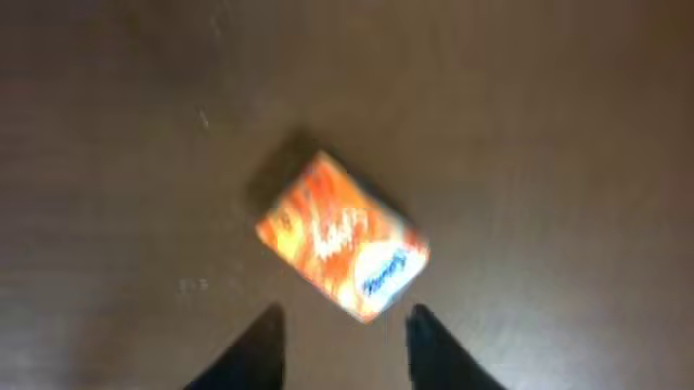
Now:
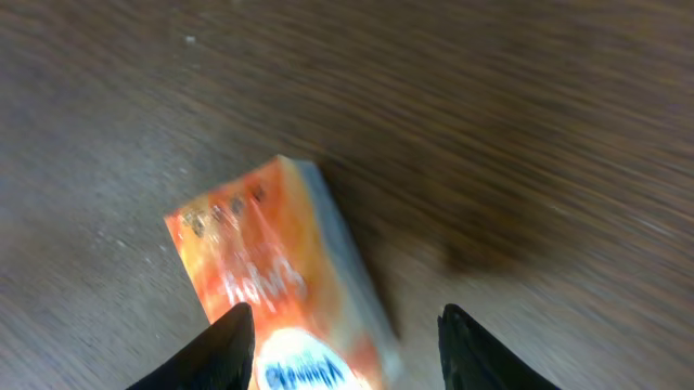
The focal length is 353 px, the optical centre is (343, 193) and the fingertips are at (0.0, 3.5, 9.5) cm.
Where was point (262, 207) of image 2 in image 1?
[323, 189]
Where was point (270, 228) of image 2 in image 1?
[333, 198]
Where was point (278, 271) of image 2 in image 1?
[346, 223]
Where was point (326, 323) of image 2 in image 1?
[386, 232]
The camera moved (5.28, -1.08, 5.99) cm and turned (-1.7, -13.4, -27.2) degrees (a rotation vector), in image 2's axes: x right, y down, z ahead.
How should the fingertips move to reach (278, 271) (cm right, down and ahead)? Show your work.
Same point in image 1: (346, 223)
Lens distortion: small
Without the rotation = (346, 223) rotated by (1.7, 13.4, 27.2) degrees = (415, 231)
Disparity in x = 415 - 278 = 137 px
Pixels from centre = 415 - 343 = 72 px
Depth = (focal length × move right - pixels from centre × move ahead) / disparity = (353 × 5.28 - 72 × 5.99) / 137 = (1863.84 - 431.28) / 137 = 1432.56 / 137 = 10.5 cm
Right of the camera = (x - centre x) × depth / focal length = (278 - 343) × 10.5 / 353 = -1.9 cm
Down from the camera = (y - centre y) × depth / focal length = (271 - 193) × 10.5 / 353 = 2.3 cm
From the fingertips = (right, down, depth) - fingertips = (-1.9, 2.3, 10.5) - (0.0, 3.5, 9.5) = (-1.9, -1.2, 1.0) cm
Between the fingers? maybe
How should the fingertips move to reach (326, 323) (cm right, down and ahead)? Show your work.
Same point in image 1: (386, 232)
Lens distortion: small
Without the rotation = (386, 232) rotated by (1.7, 13.4, 27.2) degrees = (448, 259)
Disparity in x = 448 - 326 = 122 px
Pixels from centre = 448 - 343 = 105 px
Depth = (focal length × move right - pixels from centre × move ahead) / disparity = (353 × 5.28 - 105 × 5.99) / 122 = (1863.84 - 628.95) / 122 = 1234.89 / 122 = 10.1 cm
Right of the camera = (x - centre x) × depth / focal length = (326 - 343) × 10.1 / 353 = -0.5 cm
Down from the camera = (y - centre y) × depth / focal length = (323 - 193) × 10.1 / 353 = 3.7 cm
From the fingertips = (right, down, depth) - fingertips = (-0.5, 3.7, 10.1) - (0.0, 3.5, 9.5) = (-0.5, 0.2, 0.6) cm
Between the fingers? yes
